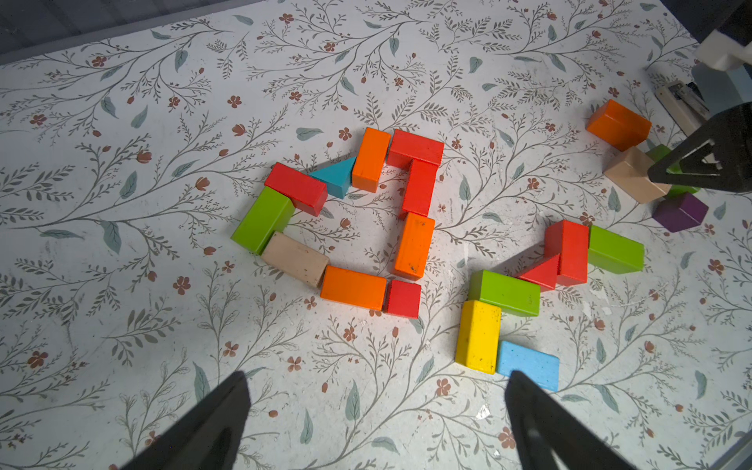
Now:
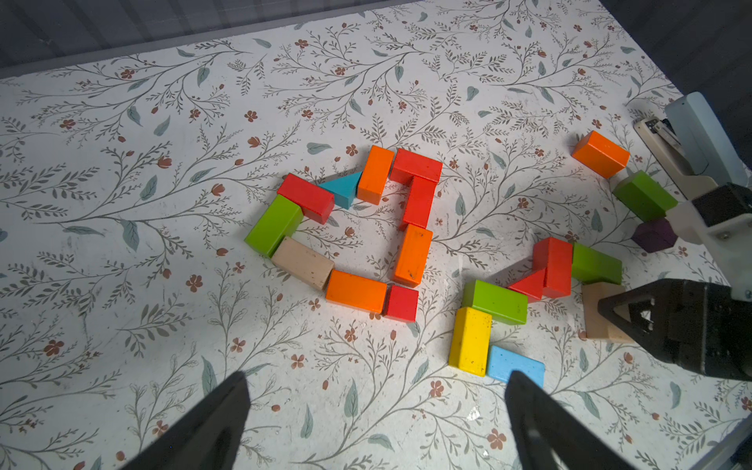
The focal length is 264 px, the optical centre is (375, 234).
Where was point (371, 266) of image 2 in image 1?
[370, 260]
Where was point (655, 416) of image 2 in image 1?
[678, 408]
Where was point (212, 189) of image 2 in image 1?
[196, 183]
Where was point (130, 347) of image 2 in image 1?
[118, 356]
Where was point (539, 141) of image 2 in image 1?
[550, 114]
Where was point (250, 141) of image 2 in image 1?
[235, 129]
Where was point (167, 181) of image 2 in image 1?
[148, 177]
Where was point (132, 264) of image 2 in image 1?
[116, 268]
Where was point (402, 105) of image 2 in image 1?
[398, 81]
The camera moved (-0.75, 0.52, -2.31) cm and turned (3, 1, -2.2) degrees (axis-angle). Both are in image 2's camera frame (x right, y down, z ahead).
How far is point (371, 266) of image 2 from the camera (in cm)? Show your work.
In image 1: (370, 260)
Lens distortion: small
With the camera's turn undone = (370, 260) rotated by (-3, -1, 2.2) degrees = (364, 274)
Shift in y = 274 − 266 = 8 px, too small to triangulate
Depth by eye ≈ 30.8 cm
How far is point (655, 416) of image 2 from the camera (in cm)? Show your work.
In image 1: (678, 408)
Lens distortion: small, but non-square pixels can throw off triangulation
Depth by eye ≈ 29.0 cm
